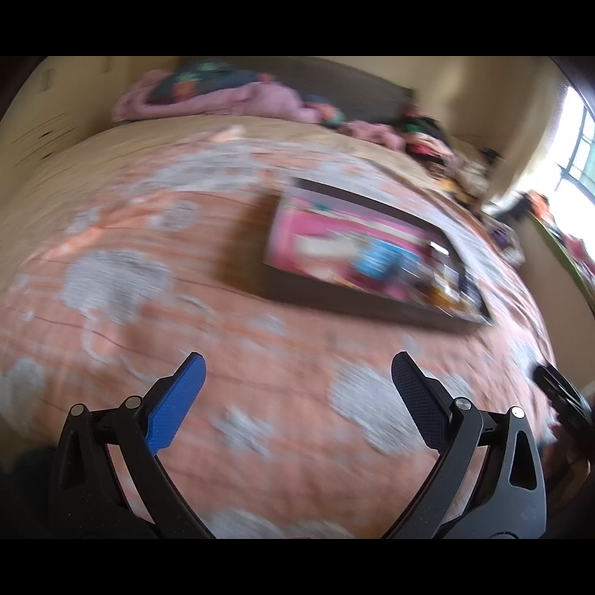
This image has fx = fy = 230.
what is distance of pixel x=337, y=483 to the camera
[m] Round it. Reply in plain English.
Pixel x=337, y=483 sits 0.12 metres from the camera.
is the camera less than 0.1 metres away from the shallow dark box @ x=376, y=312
no
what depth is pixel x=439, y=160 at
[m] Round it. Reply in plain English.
The distance from the camera to pixel x=439, y=160 is 1.21 metres.
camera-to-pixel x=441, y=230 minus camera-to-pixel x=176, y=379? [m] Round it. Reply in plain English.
Depth-wise, pixel x=441, y=230 exceeds pixel x=176, y=379 by 0.29 metres.
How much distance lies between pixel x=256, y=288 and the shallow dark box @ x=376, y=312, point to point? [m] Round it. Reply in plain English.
A string stretched from pixel x=256, y=288 to the shallow dark box @ x=376, y=312 would measure 0.12 metres.
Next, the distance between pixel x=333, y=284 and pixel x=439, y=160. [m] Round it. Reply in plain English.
The distance of pixel x=333, y=284 from pixel x=439, y=160 is about 1.71 metres.
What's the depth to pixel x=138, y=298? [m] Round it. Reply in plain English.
The distance between the lens and pixel x=138, y=298 is 0.18 metres.
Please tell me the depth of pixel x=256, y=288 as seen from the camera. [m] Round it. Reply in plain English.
Seen from the camera, pixel x=256, y=288 lies at a depth of 0.22 metres.
